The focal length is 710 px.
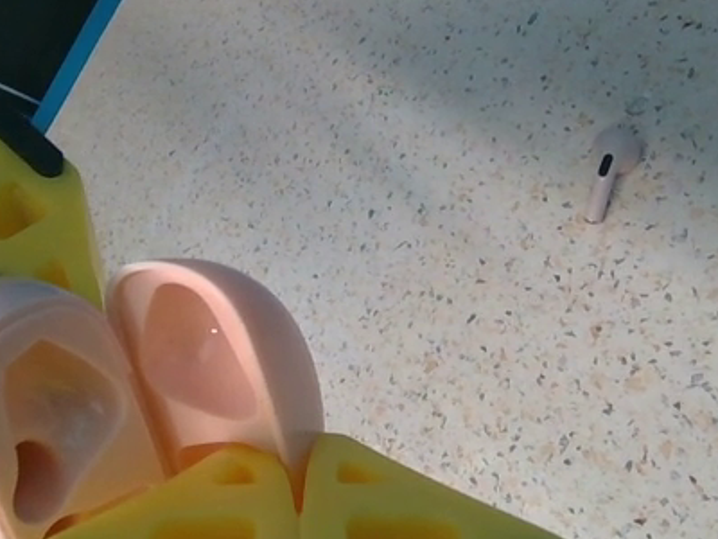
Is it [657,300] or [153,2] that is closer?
[657,300]

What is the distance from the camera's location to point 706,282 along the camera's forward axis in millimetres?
222

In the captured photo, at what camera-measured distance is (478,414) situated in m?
0.259

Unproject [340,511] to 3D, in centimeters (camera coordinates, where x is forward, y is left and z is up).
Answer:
(7.3, 0.2, -2.4)

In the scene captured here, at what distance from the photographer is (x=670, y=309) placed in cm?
22.7

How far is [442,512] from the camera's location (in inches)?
2.90

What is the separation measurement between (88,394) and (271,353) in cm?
2.2

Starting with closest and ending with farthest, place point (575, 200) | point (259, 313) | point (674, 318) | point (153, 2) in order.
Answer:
1. point (259, 313)
2. point (674, 318)
3. point (575, 200)
4. point (153, 2)

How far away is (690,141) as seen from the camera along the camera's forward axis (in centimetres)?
23.6

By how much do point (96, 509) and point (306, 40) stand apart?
0.339 m

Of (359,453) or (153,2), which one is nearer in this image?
(359,453)

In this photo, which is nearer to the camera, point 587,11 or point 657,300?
point 657,300

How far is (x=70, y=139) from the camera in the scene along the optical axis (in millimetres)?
555

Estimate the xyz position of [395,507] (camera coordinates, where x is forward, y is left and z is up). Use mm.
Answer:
(74, -4, -24)

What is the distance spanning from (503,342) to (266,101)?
20.6 cm

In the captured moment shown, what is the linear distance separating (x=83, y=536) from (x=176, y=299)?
2.7 cm

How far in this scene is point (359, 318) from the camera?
30.5 cm

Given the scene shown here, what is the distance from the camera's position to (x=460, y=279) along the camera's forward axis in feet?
0.912

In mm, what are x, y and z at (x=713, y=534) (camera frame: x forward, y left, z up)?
(206, -96, -71)

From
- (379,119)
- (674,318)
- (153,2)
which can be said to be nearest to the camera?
(674,318)

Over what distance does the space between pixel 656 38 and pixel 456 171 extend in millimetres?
87

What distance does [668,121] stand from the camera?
0.242 m

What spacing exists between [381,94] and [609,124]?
115mm
